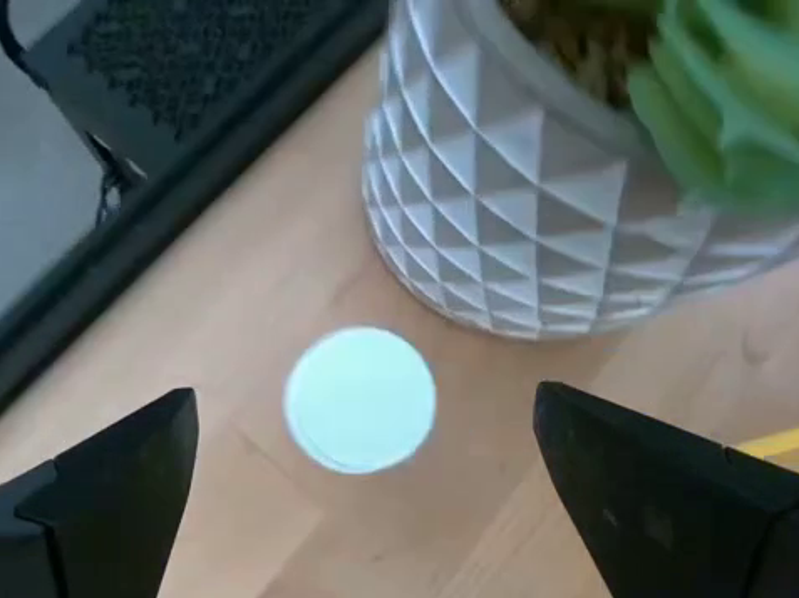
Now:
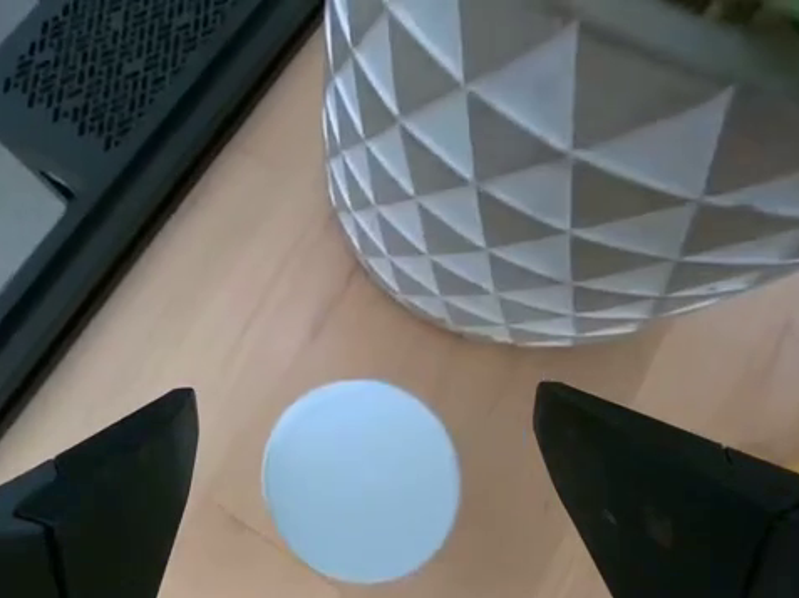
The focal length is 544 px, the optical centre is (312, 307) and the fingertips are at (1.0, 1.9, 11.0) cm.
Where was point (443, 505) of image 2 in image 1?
[417, 428]
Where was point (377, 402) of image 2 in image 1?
[381, 348]
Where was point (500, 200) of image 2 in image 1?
[490, 210]
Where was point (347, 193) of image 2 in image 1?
[378, 191]
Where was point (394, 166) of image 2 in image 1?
[418, 175]
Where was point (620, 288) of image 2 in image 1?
[571, 288]
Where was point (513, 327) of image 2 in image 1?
[493, 314]
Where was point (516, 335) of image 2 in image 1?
[495, 322]
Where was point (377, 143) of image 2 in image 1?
[408, 156]
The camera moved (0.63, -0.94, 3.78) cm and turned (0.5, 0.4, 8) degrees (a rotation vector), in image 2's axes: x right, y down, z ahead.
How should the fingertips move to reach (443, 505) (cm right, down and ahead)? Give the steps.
Match in image 1: (417, 428)
Lens distortion: small
Without the rotation = (417, 428) rotated by (-0.5, -0.4, -8) degrees = (429, 417)
Shift in y = 417 - 505 = -88 px
Pixels from centre = 417 - 307 = 110 px
Depth = (focal length * move down - pixels from centre * move ahead) / shift = (544 * (-0.94) - 110 * 3.78) / (-88) = (-511.36 - 415.8) / (-88) = -927.16 / (-88) = 10.5 cm
Right of the camera = (x - centre x) * depth / focal length = (443 - 312) * 10.5 / 544 = 2.5 cm
Down from the camera = (y - centre y) * depth / focal length = (505 - 307) * 10.5 / 544 = 3.8 cm
From the fingertips = (right, down, depth) - fingertips = (2.5, 3.8, 10.5) - (1.0, 1.9, 11.0) = (1.5, 1.9, -0.5) cm
Between the fingers? maybe
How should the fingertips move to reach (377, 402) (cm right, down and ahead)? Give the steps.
Match in image 1: (381, 348)
Lens distortion: small
Without the rotation = (381, 348) rotated by (-0.5, -0.4, -8) degrees = (383, 343)
Shift in y = 343 - 402 = -59 px
Pixels from centre = 343 - 307 = 36 px
Depth = (focal length * move down - pixels from centre * move ahead) / shift = (544 * (-0.94) - 36 * 3.78) / (-59) = (-511.36 - 136.08) / (-59) = -647.44 / (-59) = 11.0 cm
Right of the camera = (x - centre x) * depth / focal length = (377 - 312) * 11.0 / 544 = 1.3 cm
Down from the camera = (y - centre y) * depth / focal length = (402 - 307) * 11.0 / 544 = 1.9 cm
From the fingertips = (right, down, depth) - fingertips = (1.3, 1.9, 11.0) - (1.0, 1.9, 11.0) = (0.3, 0.0, 0.0) cm
Between the fingers? yes
